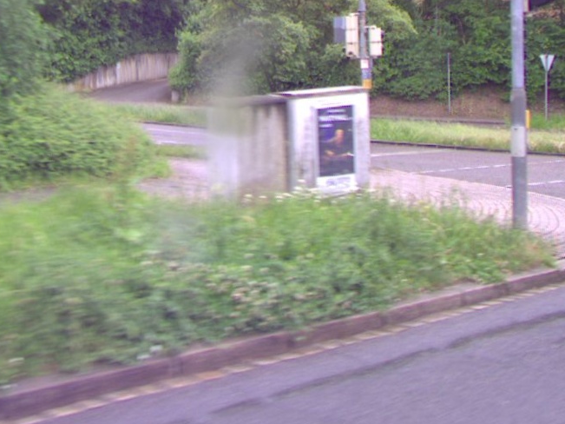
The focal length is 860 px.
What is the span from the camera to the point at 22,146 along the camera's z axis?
10.9 meters

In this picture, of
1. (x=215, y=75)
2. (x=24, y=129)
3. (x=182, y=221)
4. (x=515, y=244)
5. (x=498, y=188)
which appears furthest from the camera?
(x=215, y=75)

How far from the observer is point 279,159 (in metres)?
8.20

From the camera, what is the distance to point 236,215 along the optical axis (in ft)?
21.6

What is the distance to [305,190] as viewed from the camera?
769 centimetres

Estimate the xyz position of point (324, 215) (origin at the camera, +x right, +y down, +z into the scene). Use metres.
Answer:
(0.30, 0.02, 7.07)

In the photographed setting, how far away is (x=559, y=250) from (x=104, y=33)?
4303 cm

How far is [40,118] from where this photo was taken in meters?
11.3

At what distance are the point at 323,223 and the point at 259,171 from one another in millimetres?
1433

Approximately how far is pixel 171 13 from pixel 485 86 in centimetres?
2194

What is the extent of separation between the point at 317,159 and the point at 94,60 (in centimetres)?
4116

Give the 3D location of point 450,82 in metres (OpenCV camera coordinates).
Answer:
(8.17, -6.26, 44.93)

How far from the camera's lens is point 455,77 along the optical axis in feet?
145

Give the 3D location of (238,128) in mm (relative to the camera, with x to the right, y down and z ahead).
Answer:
(-397, -713, 7784)

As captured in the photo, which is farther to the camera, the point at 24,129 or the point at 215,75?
the point at 215,75

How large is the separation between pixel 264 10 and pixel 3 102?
22751 millimetres

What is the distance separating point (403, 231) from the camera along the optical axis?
736 centimetres

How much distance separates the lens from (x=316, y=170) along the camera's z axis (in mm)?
8597

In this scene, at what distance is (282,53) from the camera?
29.5 meters

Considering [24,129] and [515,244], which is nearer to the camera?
[515,244]

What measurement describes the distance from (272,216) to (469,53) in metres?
39.0

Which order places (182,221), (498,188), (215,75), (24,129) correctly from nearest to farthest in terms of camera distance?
(182,221), (24,129), (498,188), (215,75)
